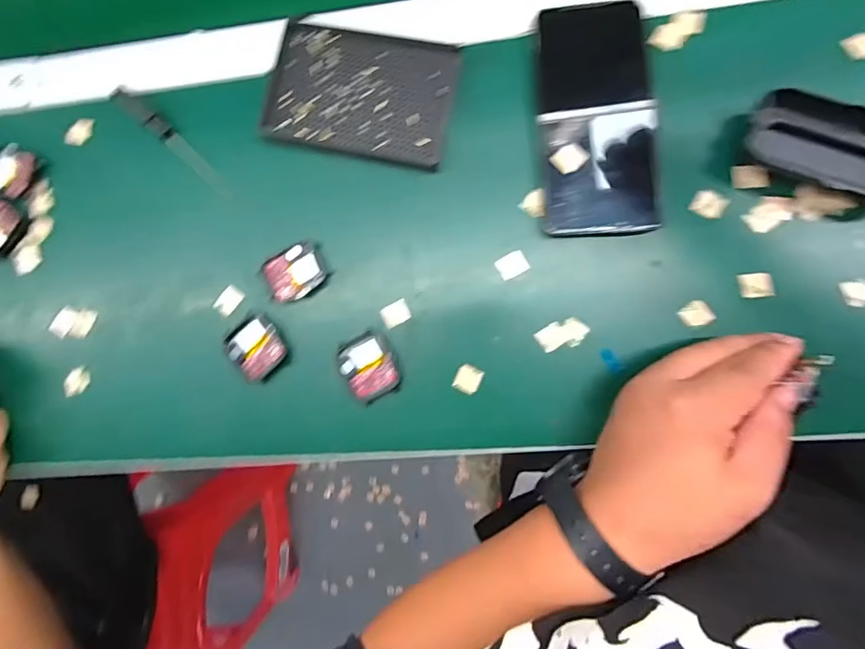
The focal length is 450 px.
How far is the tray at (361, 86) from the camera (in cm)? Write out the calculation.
Opposite edges: (270, 74), (452, 109)
True size parallel to the image plane ≈ 13.9 cm
Size in the image = sqrt((452 - 270)^2 + (109 - 74)^2) = 185 px
Depth = focal length * true size / size in the image = 450 * 13.9 / 185 = 33.8 cm
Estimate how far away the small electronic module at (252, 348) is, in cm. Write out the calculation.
Opposite edges: (237, 325), (276, 370)
True size parallel to the image plane ≈ 4.4 cm
Size in the image = sqrt((276 - 237)^2 + (370 - 325)^2) = 60 px
Depth = focal length * true size / size in the image = 450 * 4.4 / 60 = 33.0 cm
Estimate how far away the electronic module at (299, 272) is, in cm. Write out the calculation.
Opposite edges: (267, 285), (323, 260)
True size parallel to the image plane ≈ 4.6 cm
Size in the image = sqrt((323 - 267)^2 + (285 - 260)^2) = 61 px
Depth = focal length * true size / size in the image = 450 * 4.6 / 61 = 33.9 cm
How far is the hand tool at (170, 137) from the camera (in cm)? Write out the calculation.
Opposite edges: (115, 90), (231, 193)
True size parallel to the image plane ≈ 12.4 cm
Size in the image = sqrt((231 - 115)^2 + (193 - 90)^2) = 155 px
Depth = focal length * true size / size in the image = 450 * 12.4 / 155 = 36.0 cm
